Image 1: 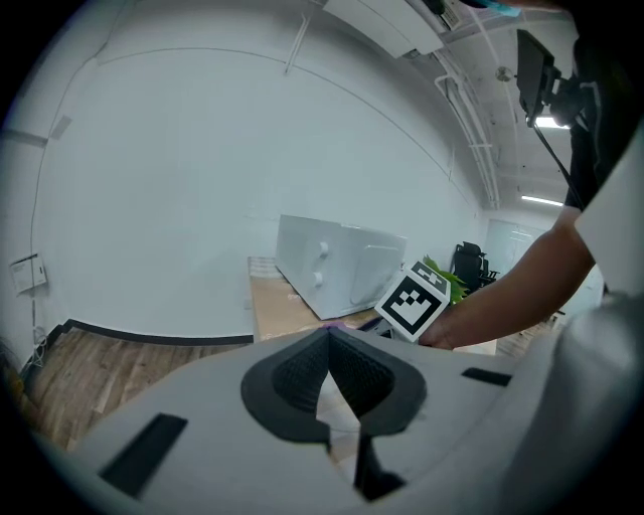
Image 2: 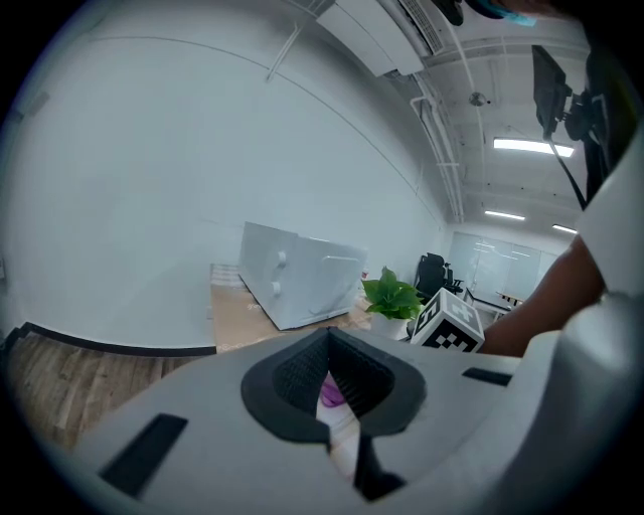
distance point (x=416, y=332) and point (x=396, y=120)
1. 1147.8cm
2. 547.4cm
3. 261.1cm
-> 3. 261.1cm
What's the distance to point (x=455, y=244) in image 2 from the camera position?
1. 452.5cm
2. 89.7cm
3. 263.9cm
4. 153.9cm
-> 1. 452.5cm
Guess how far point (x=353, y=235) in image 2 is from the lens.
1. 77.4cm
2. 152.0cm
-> 2. 152.0cm
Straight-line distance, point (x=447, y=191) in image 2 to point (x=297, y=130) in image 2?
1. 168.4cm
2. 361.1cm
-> 2. 361.1cm
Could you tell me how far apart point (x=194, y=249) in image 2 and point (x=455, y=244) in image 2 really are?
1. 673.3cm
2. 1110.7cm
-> 1. 673.3cm
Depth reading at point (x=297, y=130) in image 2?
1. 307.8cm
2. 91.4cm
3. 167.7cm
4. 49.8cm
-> 2. 91.4cm
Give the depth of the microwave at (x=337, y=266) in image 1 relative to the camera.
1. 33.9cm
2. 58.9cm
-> 1. 33.9cm
